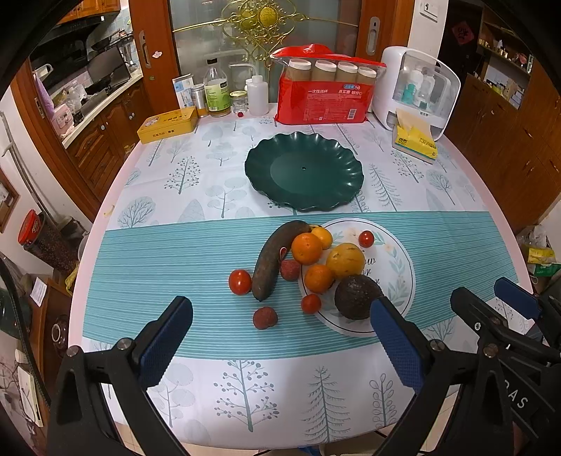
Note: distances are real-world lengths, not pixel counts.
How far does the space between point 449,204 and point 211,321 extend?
1.859 ft

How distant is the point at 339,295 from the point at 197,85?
0.697m

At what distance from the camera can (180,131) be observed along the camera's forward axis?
53.0cm

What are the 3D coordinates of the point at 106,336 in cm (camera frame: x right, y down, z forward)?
(-29.1, 16.6, 24.6)

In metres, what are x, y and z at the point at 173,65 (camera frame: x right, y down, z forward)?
(-0.347, -0.564, 0.474)

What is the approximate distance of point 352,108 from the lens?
521 mm

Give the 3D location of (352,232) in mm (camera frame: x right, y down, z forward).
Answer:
(127, -9, 359)

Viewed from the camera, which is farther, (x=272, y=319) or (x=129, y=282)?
(x=129, y=282)

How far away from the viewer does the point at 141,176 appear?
0.443m

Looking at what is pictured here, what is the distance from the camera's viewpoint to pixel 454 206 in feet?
1.324

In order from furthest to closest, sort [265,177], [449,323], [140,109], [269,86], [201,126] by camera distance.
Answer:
[140,109] → [269,86] → [201,126] → [265,177] → [449,323]

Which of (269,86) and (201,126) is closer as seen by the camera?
(201,126)

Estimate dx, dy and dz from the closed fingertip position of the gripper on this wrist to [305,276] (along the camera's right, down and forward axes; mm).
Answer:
(36, 18, 161)

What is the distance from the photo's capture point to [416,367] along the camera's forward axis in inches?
2.27

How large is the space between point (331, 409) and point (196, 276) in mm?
276

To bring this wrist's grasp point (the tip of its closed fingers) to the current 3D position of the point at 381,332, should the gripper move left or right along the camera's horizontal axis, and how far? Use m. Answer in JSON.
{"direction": "right", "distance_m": 0.052}

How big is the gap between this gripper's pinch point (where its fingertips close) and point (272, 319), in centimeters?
14.5

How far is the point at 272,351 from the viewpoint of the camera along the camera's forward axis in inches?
10.15

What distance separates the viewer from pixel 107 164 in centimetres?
111.0

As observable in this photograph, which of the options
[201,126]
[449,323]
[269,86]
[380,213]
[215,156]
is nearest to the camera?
[449,323]

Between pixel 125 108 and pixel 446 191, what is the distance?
6.960 feet

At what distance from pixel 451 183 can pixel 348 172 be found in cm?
33.6

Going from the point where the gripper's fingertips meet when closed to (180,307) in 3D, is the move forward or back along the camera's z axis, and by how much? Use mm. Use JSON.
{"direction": "back", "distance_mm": 37}

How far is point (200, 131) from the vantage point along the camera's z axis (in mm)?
545

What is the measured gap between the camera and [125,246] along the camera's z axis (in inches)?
13.33

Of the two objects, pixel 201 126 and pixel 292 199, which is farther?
pixel 201 126

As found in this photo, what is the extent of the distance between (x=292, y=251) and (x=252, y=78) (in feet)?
1.711
